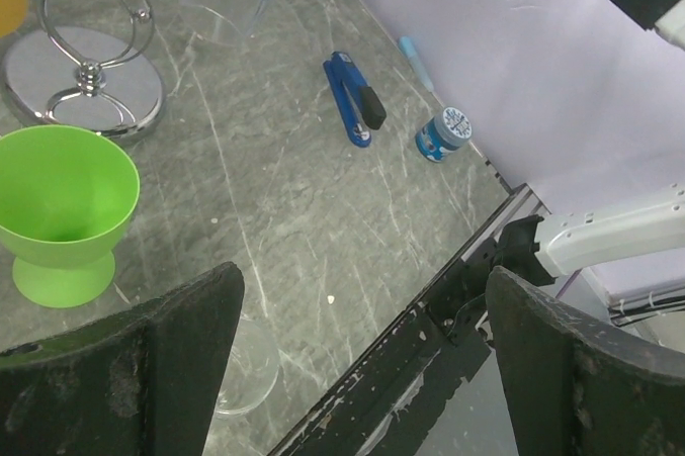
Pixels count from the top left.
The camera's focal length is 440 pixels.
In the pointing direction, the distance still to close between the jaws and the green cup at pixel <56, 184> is 13.2 centimetres.
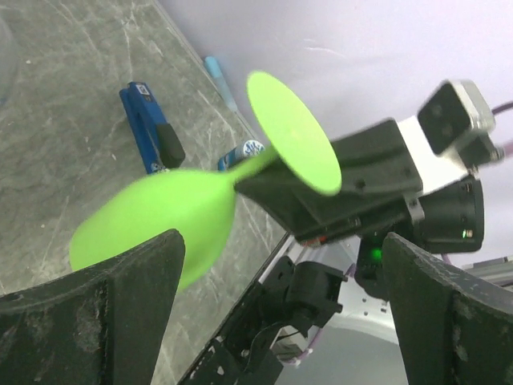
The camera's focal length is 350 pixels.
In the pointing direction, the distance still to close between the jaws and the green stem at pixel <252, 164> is 6.2 centimetres.
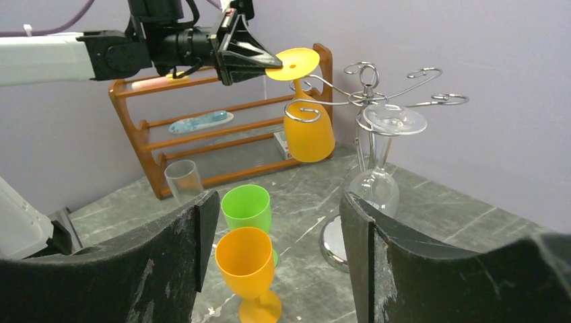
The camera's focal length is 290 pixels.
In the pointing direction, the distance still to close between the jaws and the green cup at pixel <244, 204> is 20.0 centimetres.
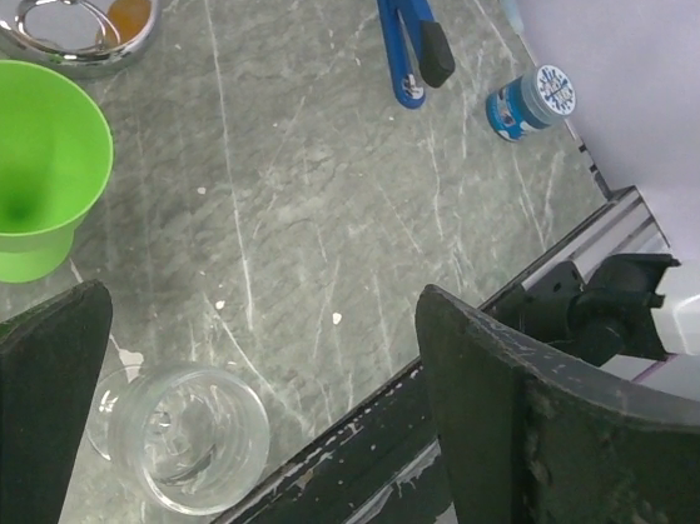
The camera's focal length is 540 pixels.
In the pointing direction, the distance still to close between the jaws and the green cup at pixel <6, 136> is 13.4 centimetres.
